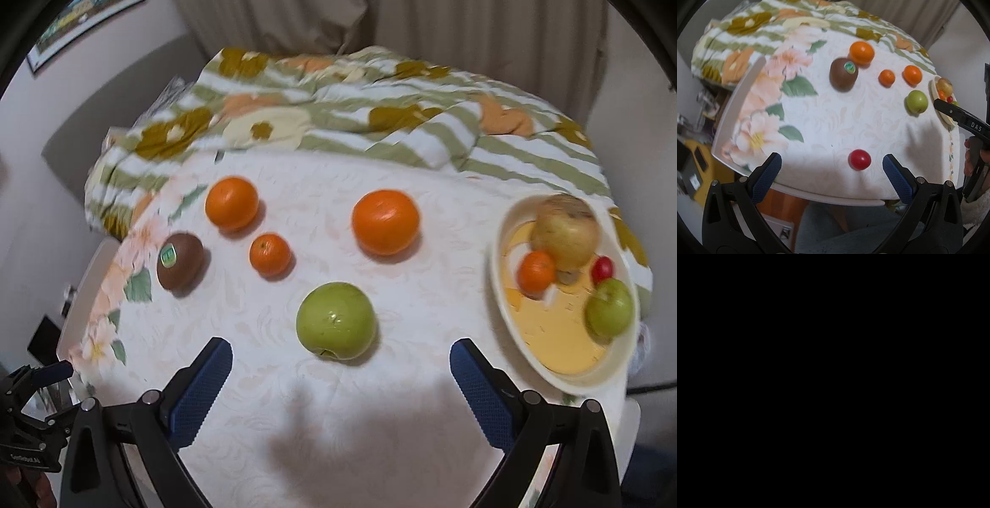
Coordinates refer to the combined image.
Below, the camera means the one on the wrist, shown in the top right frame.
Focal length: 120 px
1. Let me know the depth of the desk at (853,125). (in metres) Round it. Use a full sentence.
The desk at (853,125) is at a depth of 0.20 m.
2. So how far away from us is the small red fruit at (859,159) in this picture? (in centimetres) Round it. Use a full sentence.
The small red fruit at (859,159) sits 16 cm from the camera.
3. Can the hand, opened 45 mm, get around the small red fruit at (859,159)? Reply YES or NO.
YES
